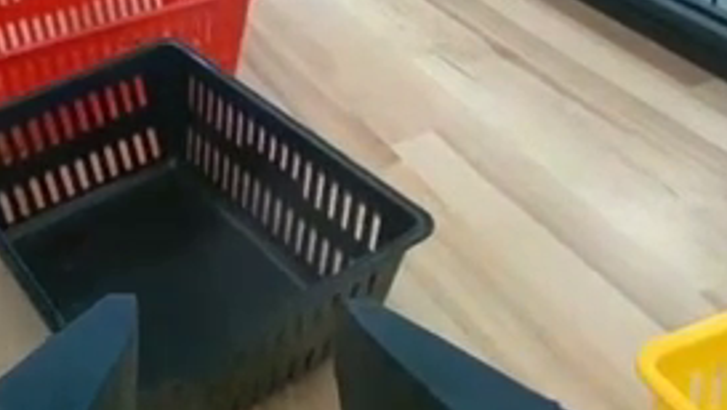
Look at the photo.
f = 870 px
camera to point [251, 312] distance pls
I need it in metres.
About 0.306 metres
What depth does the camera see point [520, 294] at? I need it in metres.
About 0.322 metres
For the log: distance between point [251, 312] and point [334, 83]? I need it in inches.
About 6.2 inches
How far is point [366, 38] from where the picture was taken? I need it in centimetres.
About 46.2 centimetres
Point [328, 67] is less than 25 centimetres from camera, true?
No
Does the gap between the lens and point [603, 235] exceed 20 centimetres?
Yes
